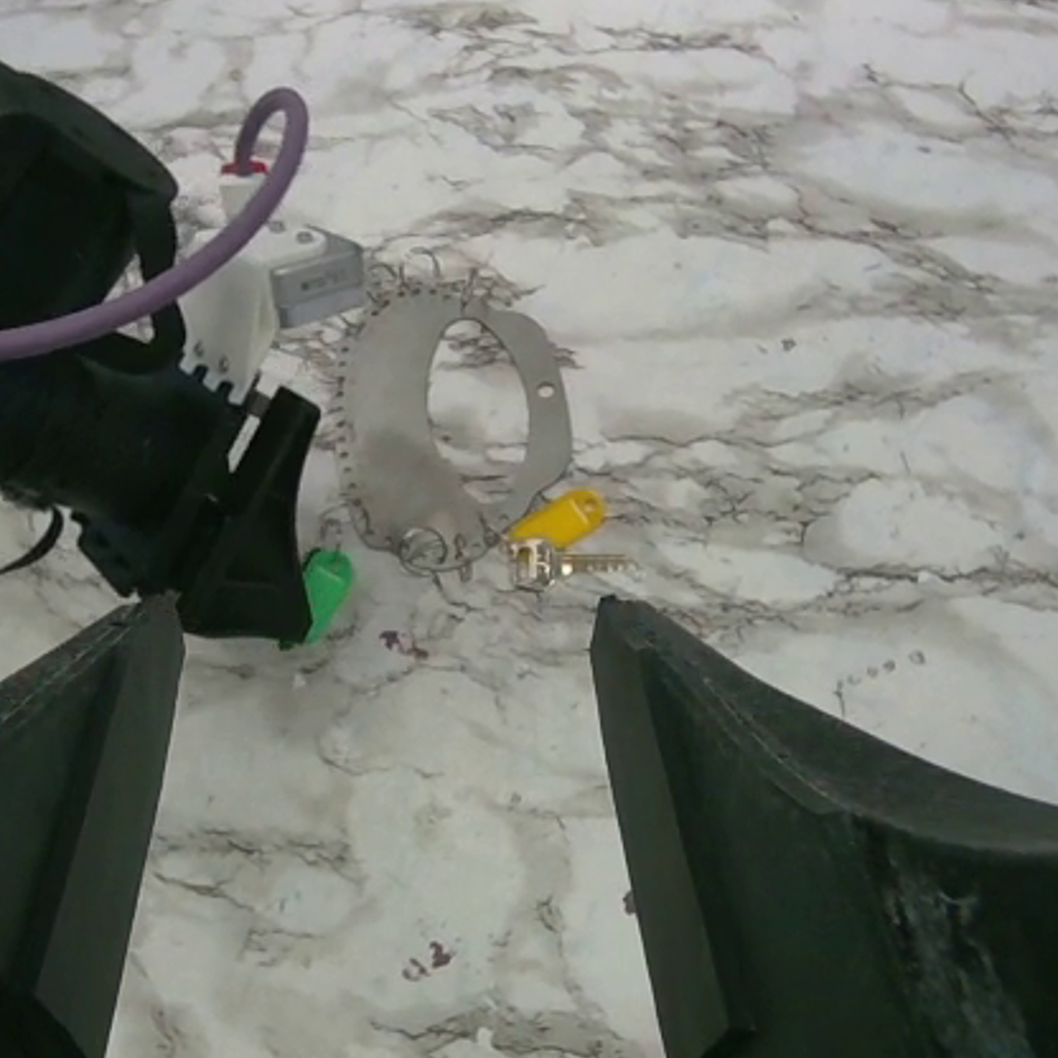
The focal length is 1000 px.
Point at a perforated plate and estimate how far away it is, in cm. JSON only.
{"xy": [408, 497], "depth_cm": 49.3}
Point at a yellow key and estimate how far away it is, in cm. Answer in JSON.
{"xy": [568, 517], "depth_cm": 47.0}
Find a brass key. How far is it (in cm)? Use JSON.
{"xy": [545, 565], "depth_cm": 46.1}
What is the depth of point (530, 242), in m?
0.56
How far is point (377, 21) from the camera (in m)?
0.68
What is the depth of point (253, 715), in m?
0.45
